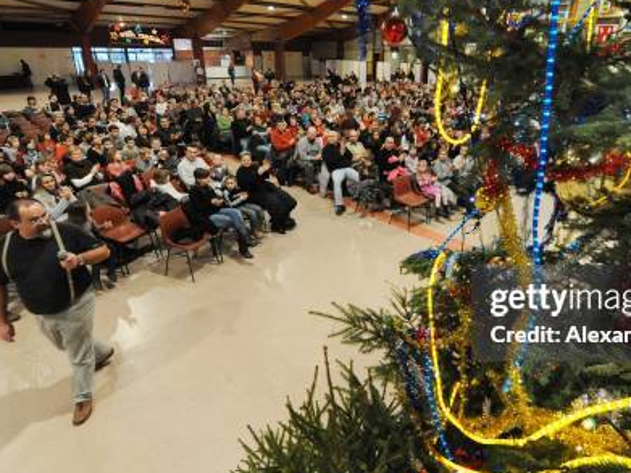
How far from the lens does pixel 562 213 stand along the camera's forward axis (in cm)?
127

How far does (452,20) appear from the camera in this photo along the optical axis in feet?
2.58

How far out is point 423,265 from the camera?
154 cm

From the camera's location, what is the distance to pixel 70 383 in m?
3.36

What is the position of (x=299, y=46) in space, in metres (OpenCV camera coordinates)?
(-0.89, -12.25, 25.96)

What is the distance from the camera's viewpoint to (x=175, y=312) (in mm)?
4064

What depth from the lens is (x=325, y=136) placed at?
6976 mm

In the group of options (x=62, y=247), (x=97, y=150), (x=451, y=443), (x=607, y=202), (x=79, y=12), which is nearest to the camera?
(x=607, y=202)

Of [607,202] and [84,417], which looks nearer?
[607,202]

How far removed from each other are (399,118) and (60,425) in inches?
283

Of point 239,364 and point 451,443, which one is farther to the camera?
point 239,364

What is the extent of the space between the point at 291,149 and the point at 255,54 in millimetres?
19724

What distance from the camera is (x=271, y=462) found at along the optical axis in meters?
1.73

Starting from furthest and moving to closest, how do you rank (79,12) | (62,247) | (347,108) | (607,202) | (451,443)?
(79,12), (347,108), (62,247), (451,443), (607,202)

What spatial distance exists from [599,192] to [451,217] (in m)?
4.69

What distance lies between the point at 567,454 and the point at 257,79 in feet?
52.3

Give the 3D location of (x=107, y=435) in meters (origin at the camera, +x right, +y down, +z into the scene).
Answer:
(-1.24, 1.21, 2.90)

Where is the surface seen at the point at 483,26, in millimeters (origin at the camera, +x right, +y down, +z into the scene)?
(346, -433, 772)

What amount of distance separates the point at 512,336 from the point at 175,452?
7.68 feet

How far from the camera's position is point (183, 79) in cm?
2313

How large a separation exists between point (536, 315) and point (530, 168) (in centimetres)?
37

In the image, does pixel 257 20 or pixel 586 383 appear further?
pixel 257 20

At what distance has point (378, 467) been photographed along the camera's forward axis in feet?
4.33
